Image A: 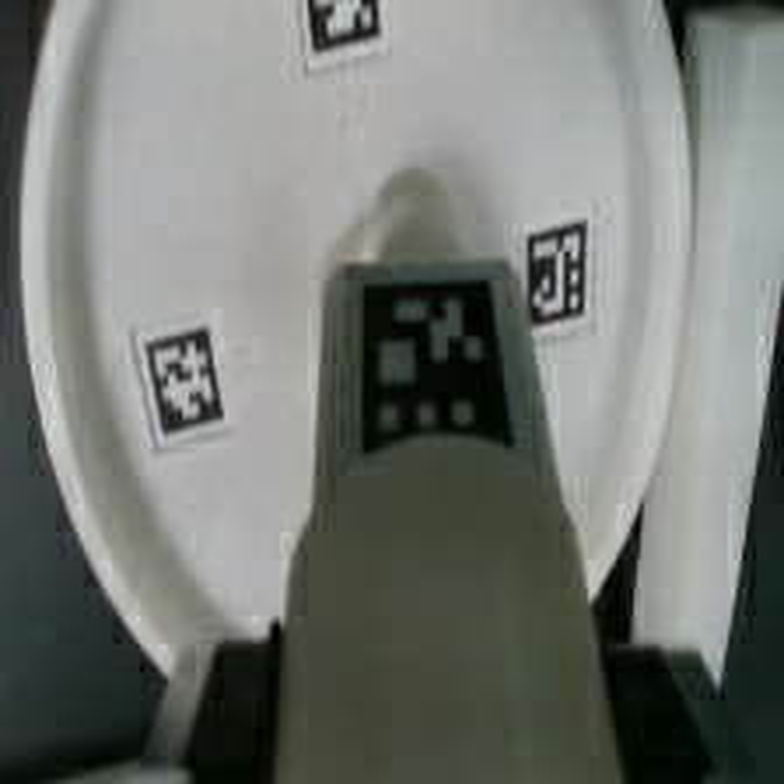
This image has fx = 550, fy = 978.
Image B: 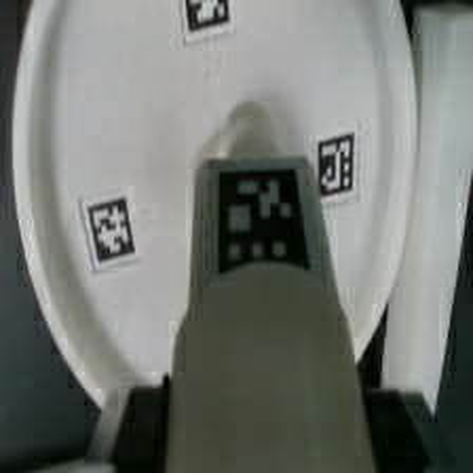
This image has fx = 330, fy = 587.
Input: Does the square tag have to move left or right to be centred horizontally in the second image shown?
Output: Right.
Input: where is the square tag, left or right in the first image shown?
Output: Left.
